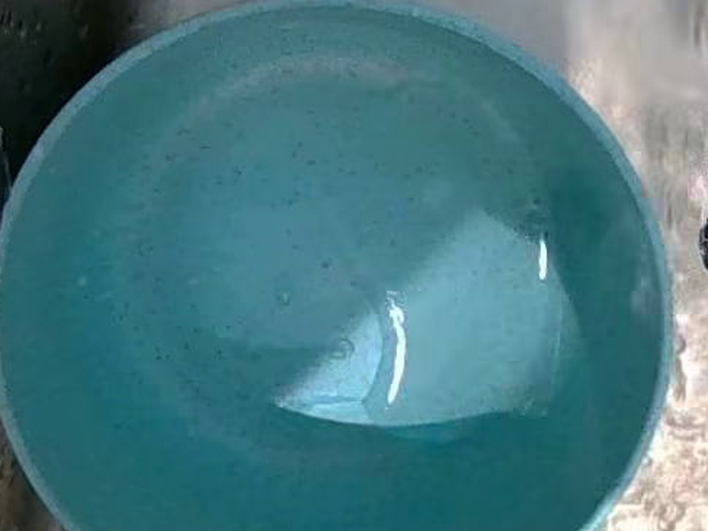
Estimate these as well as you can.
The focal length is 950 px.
The z-distance from the camera to the small teal-blue bowl near (326, 310) is 20.0 cm.
Point (115, 326) is at a depth of 18.9 cm.
In the real scene, the small teal-blue bowl near (326, 310) and point (303, 24) are separated by 6.4 cm, point to point.
Point (301, 480) sits 19.2 cm from the camera.
Ranking point (303, 24) and point (433, 495) by depth, the farther comes out as point (433, 495).
